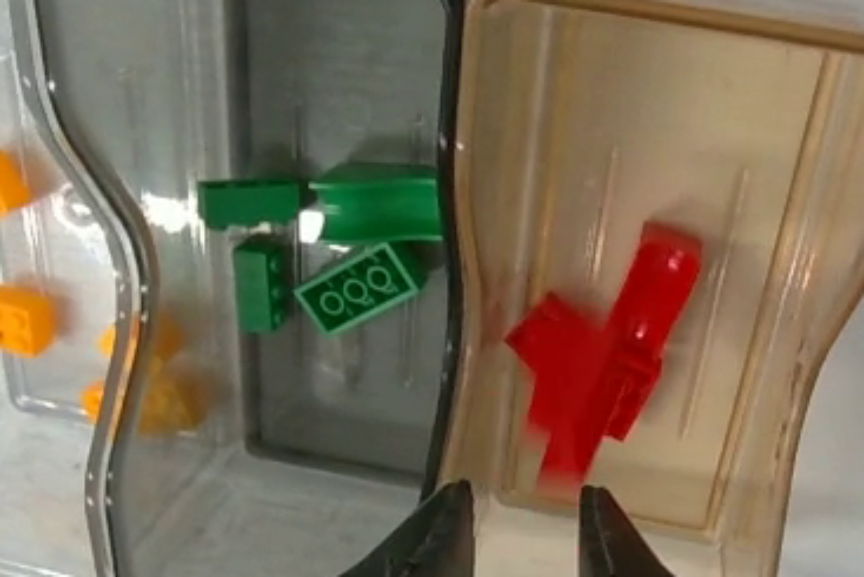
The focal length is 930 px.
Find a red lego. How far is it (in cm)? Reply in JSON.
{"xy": [596, 370], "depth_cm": 24.4}
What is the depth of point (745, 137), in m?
0.22
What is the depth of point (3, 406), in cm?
29.8
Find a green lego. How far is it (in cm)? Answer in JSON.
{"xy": [366, 283], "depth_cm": 24.3}
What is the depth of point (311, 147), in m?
0.24
